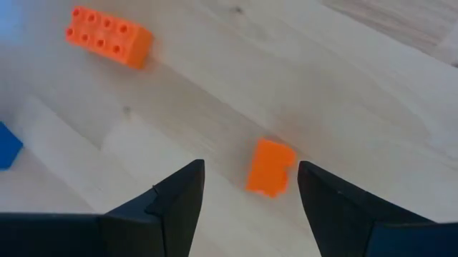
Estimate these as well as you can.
1. If the small orange block near (274, 157) tows the small blue block near (10, 143) behind it, which way is the pair heading in the image, right or left?
Right.
2. From the camera's point of view, which way should the gripper move to reach the small blue block near (10, 143), right or left?
Left.
3. A laser rangefinder at the camera fires one pulse that strikes both the small blue block near (10, 143) and the small orange block near (274, 157). Does the reflection off the small blue block near (10, 143) come back earlier?
No.
4. To stretch a string straight from the camera to one object, which needs the shorter string, the small blue block near (10, 143) or the small orange block near (274, 157)?
The small orange block.
